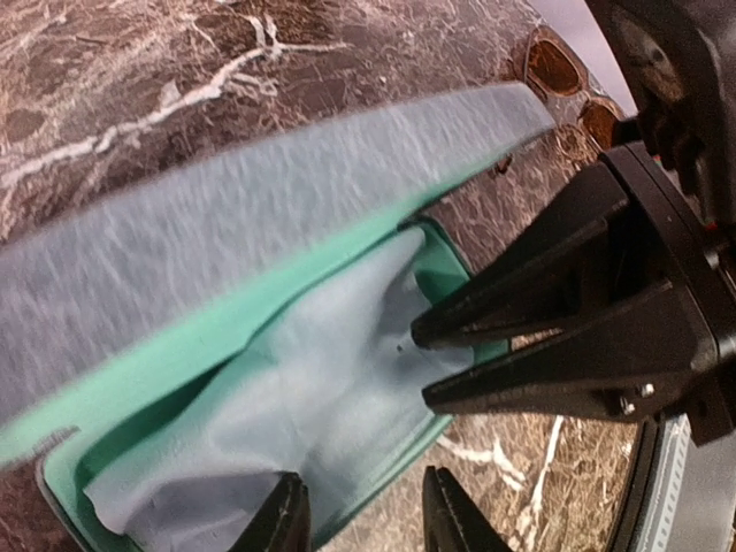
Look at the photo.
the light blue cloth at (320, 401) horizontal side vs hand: left
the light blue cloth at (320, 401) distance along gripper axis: 2.7 cm
